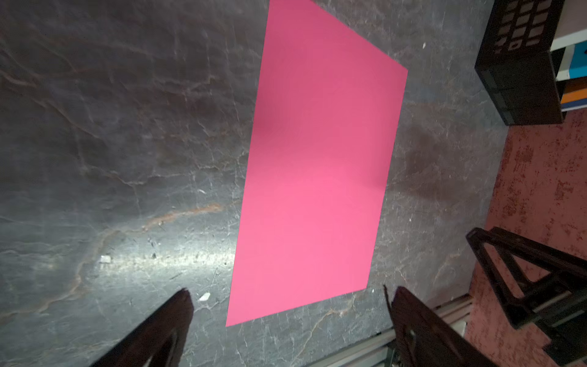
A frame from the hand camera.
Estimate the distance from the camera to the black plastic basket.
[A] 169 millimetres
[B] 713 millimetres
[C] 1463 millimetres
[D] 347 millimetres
[D]

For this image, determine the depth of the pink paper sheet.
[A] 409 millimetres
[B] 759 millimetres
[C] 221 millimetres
[C]

